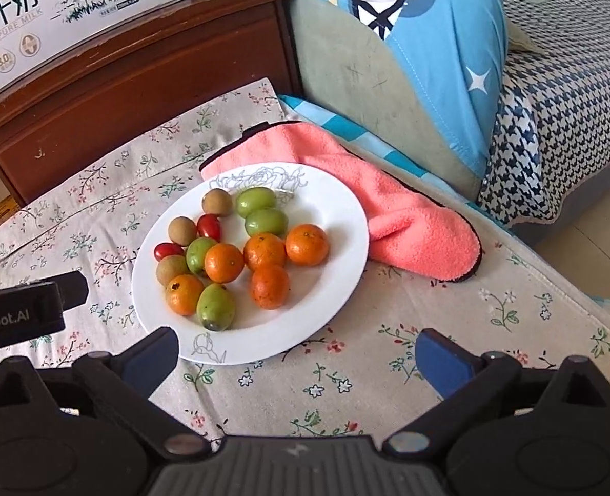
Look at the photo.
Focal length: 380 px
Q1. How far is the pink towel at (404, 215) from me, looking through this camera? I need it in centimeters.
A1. Roughly 27.9 centimeters.

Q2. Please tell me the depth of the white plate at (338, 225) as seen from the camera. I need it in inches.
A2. Roughly 12.1 inches.

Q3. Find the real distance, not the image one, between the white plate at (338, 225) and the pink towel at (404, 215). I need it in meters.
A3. Roughly 0.056 meters.

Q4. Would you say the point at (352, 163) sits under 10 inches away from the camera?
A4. No.

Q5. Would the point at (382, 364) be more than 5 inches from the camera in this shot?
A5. Yes.

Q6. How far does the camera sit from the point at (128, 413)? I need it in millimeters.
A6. Roughly 62 millimeters.

